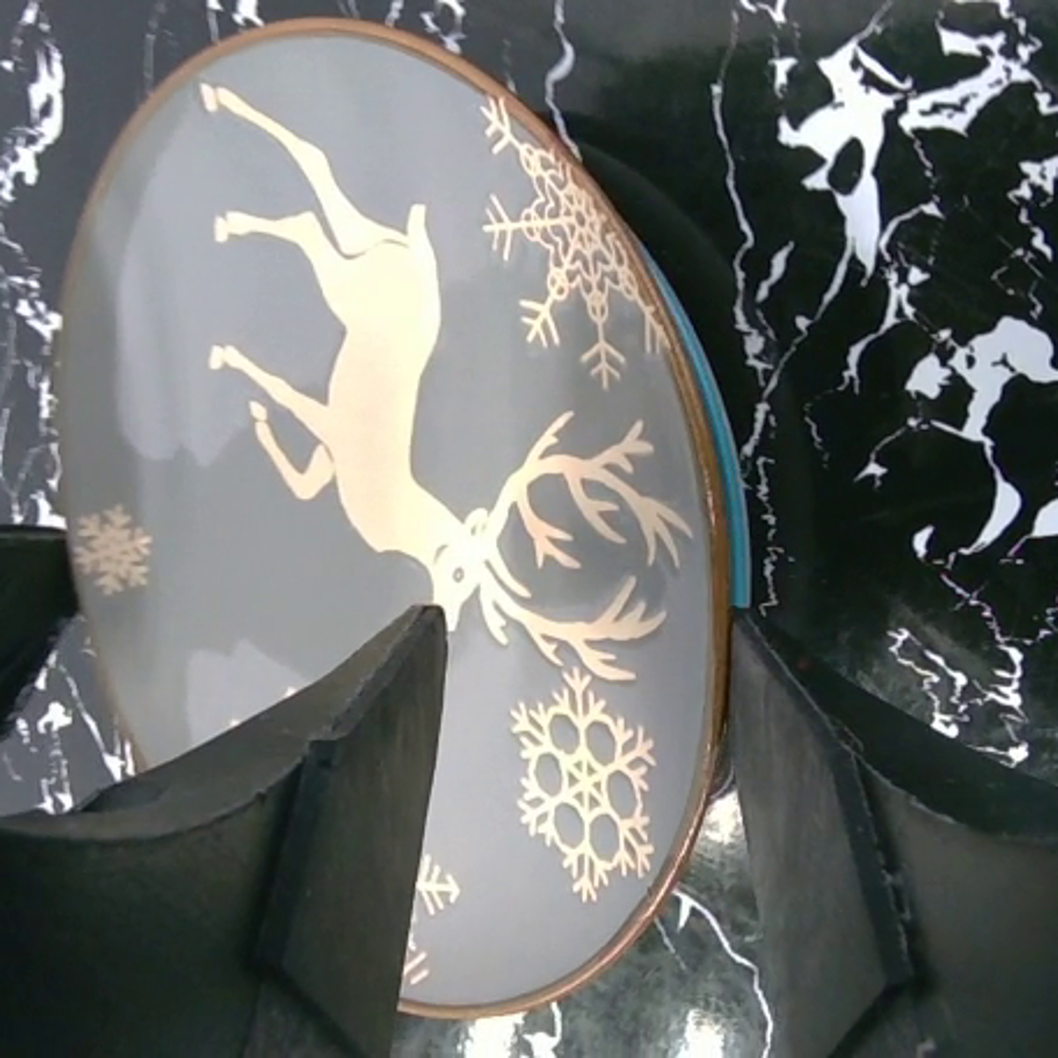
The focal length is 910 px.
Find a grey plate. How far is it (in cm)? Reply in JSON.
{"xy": [400, 395], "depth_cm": 20.1}
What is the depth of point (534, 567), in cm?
18.6
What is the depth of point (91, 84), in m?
0.266
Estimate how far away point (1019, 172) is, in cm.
15.4
